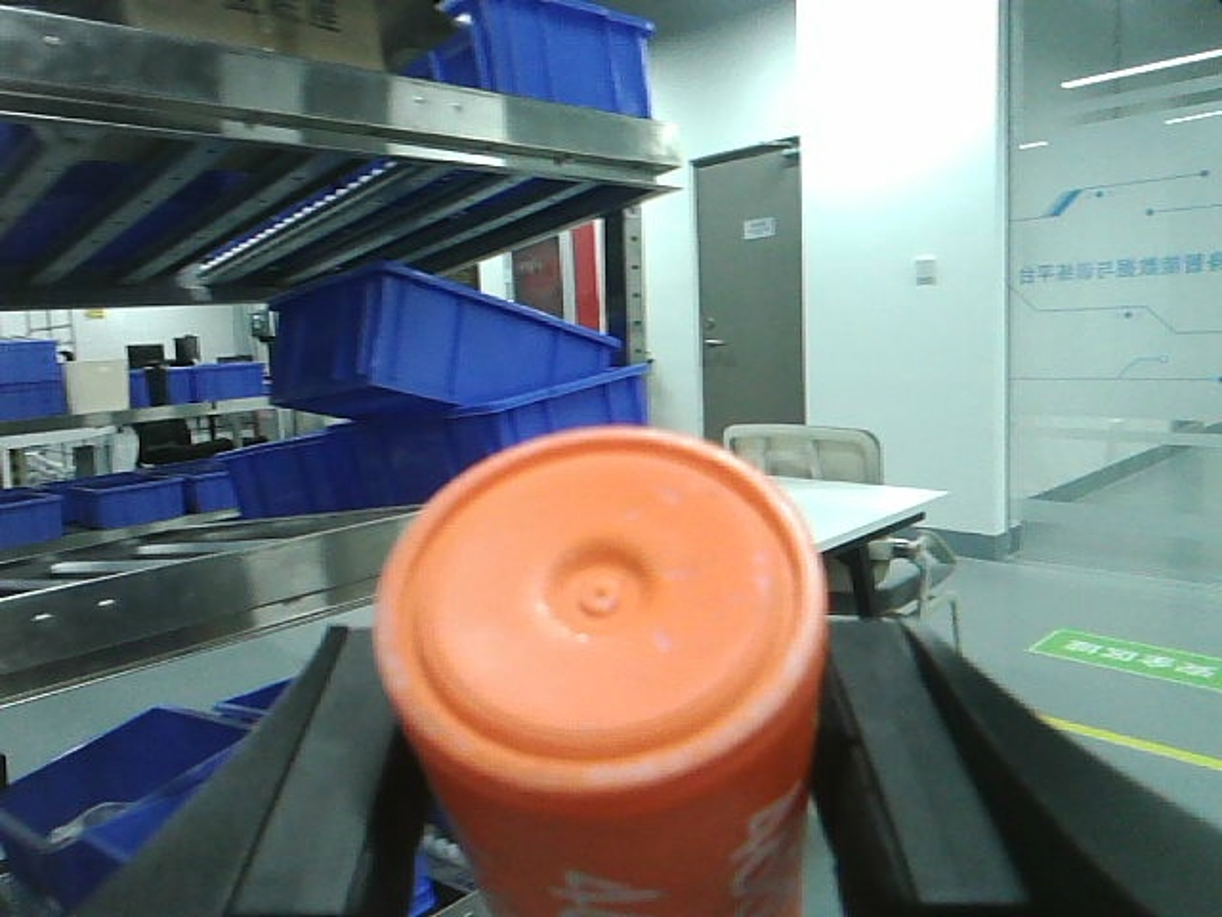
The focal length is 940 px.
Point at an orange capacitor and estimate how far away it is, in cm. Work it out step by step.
Position in the image: (602, 648)
Edge pixels: (379, 671), (823, 671)
Apparent size = 823 − 379 = 444 px
Real size ≈ 4.1 cm
Distance = focal length × real size / apparent size = 940 × 4.1 / 444 = 8.7 cm
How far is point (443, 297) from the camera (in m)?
1.052
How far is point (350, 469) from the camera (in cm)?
106.7
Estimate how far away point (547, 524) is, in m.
0.096
